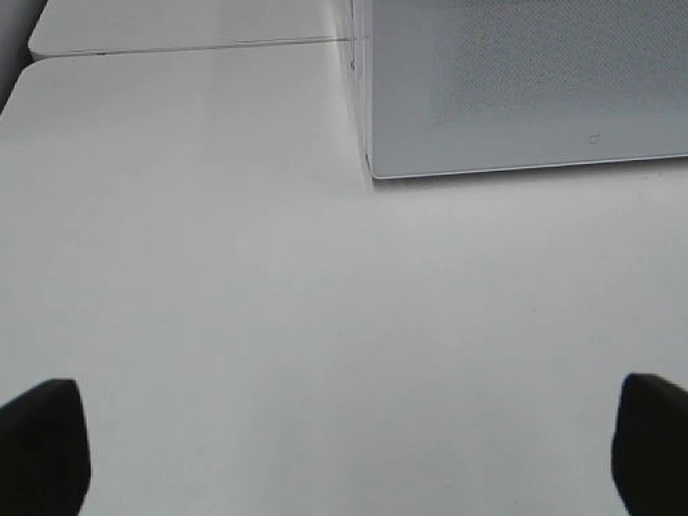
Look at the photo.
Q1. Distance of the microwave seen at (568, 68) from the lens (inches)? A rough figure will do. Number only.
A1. 18

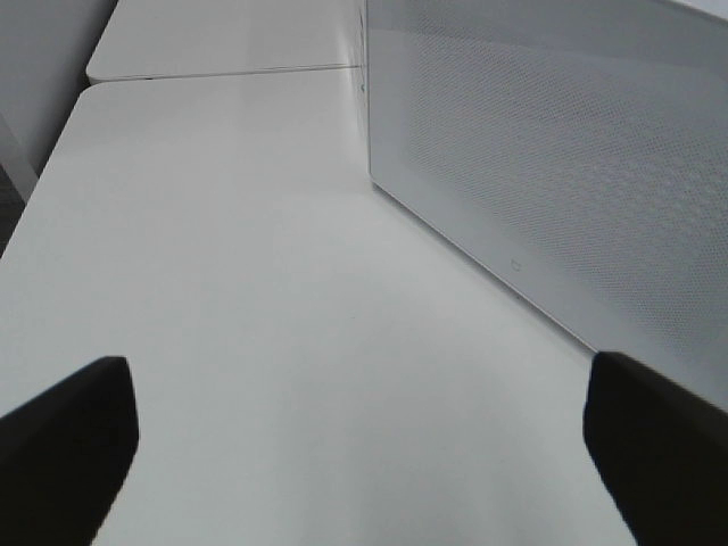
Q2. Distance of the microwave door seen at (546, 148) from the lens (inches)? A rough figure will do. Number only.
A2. 13

